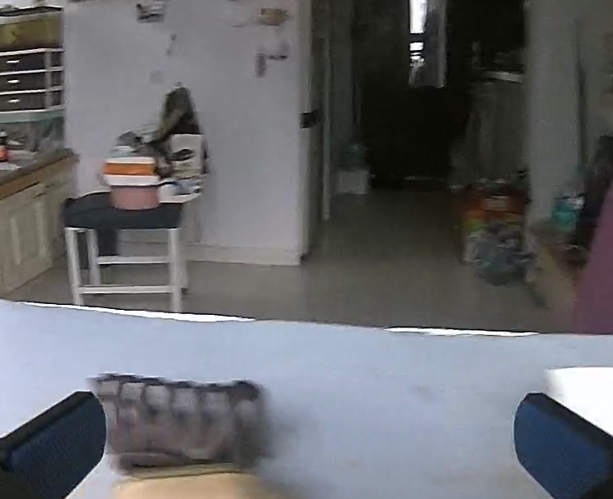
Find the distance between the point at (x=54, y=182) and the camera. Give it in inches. 100.2 in
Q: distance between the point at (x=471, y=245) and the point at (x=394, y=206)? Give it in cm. 108.3 cm
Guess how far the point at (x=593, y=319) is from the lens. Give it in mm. 1203 mm
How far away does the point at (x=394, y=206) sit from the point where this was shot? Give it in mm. 3806 mm
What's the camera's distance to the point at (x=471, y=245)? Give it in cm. 277.2 cm
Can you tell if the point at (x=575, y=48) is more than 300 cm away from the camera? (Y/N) N
